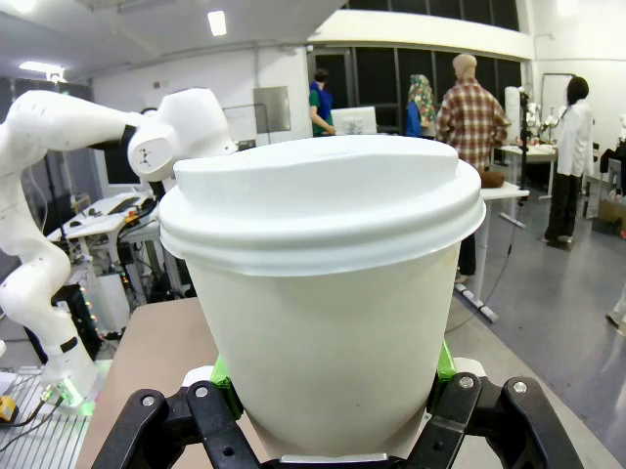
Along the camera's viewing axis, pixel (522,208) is 421 centimeters out.
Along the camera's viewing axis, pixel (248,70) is 561 centimeters out.
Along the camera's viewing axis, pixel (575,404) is 138 centimeters out.
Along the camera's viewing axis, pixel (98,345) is 225 centimeters out.
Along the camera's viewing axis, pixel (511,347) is 191 centimeters out.
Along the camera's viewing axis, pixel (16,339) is 207 centimeters out.
